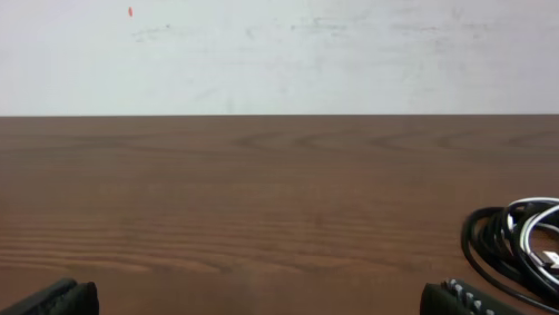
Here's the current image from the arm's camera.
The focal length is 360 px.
Checking the spot at (504, 307) against the spot at (440, 89), the one with less depth is the spot at (504, 307).
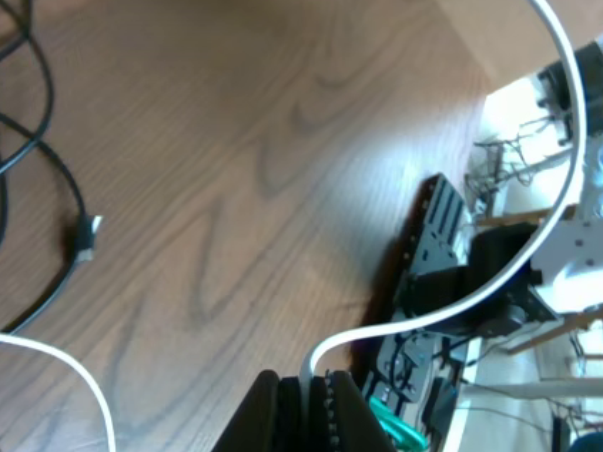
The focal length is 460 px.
Checking the spot at (148, 341) against the spot at (526, 442), the one with less depth is the spot at (148, 341).
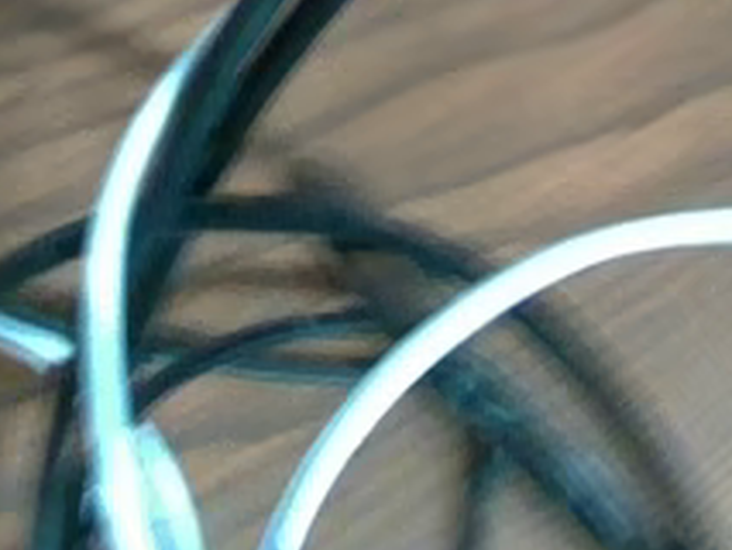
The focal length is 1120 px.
Checking the spot at (366, 348) against the spot at (15, 421), the one with less depth is the spot at (15, 421).
